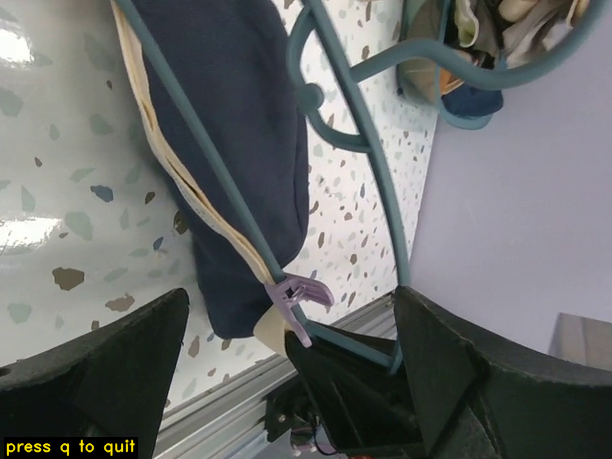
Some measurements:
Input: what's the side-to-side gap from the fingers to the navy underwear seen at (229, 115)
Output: Left: 5.4 centimetres.
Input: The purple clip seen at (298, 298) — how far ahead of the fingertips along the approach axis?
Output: 4.3 centimetres.
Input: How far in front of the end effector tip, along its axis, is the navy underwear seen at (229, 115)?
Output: 17.7 centimetres.
